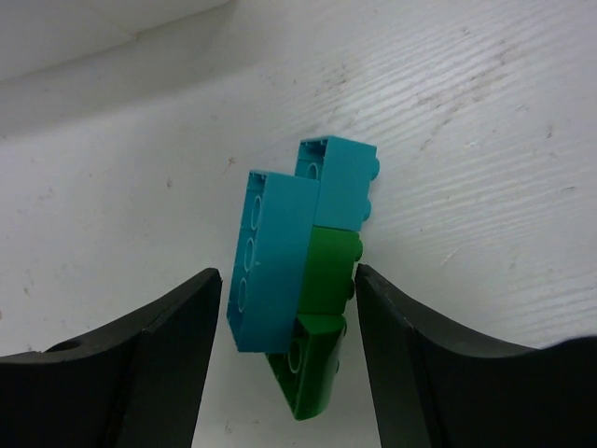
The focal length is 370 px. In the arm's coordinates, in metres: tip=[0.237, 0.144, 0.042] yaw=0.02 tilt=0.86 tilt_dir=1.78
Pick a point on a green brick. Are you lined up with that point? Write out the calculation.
Green brick: at (305, 371)
Going straight down, the gripper lands at: (287, 274)
Gap right in the image ≈ 0.012 m
Gap up in the image ≈ -0.028 m
Image right, in the arm's axes = (cos(yaw), sin(yaw)) = (cos(0.02), sin(0.02)) = (1.000, 0.020)
Image up, in the arm's axes = (-sin(yaw), cos(yaw)) = (-0.020, 1.000)
Move = gap right · image right + gap up · image up = 0.012 · (1.000, 0.020) + (-0.028) · (-0.020, 1.000) = (0.013, -0.028) m
Target = tip + move = (0.237, 0.144) + (0.013, -0.028) = (0.250, 0.116) m
Length of the move = √(0.013² + (-0.028)²) = 0.031 m
Lined up (within 0.02 m)? 0.031 ≥ 0.02, so no
